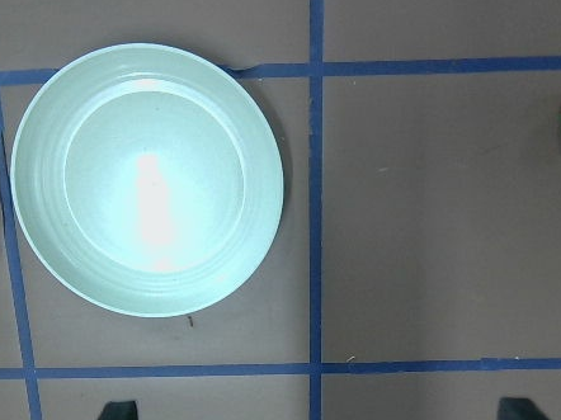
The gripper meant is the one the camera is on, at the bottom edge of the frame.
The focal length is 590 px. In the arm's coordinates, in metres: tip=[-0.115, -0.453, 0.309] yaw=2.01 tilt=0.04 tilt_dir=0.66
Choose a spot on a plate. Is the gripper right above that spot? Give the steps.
Plate: at (146, 174)
Going straight down, the gripper lands at: (294, 219)
Error right in the picture ≈ -0.110 m
Error up in the picture ≈ 0.038 m
Picture right, in the arm's axes = (cos(yaw), sin(yaw)) = (cos(2.01), sin(2.01)) = (-0.425, 0.905)
Picture up, in the arm's axes = (-sin(yaw), cos(yaw)) = (-0.905, -0.425)
Move = error right × picture right + error up × picture up = -0.110 × (-0.425, 0.905) + 0.038 × (-0.905, -0.425) = (0.012, -0.116) m
Target = tip + move = (-0.115, -0.453) + (0.012, -0.116) = (-0.103, -0.569) m
Length of the move = √(0.012² + (-0.116)²) = 0.117 m
Lined up (within 0.02 m)? 0.117 ≥ 0.02, so no
